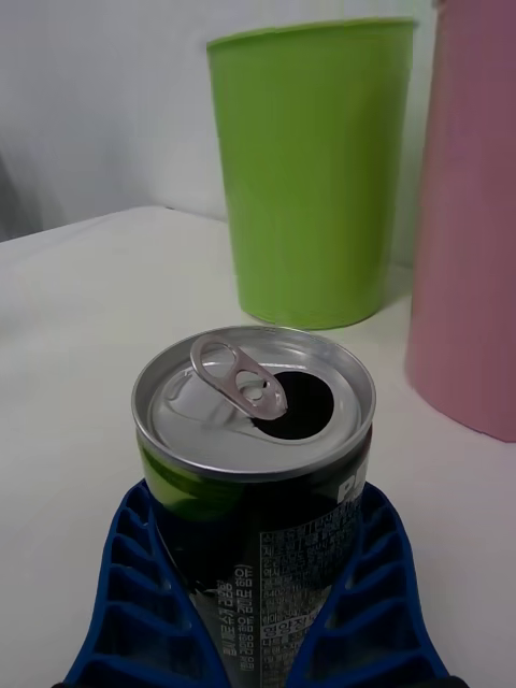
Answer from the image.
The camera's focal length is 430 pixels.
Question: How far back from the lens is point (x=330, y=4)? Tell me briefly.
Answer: Close to 0.418 m.

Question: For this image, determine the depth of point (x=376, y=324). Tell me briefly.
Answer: Somewhere near 0.382 m.

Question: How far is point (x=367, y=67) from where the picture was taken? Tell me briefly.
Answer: 0.278 m from the camera.

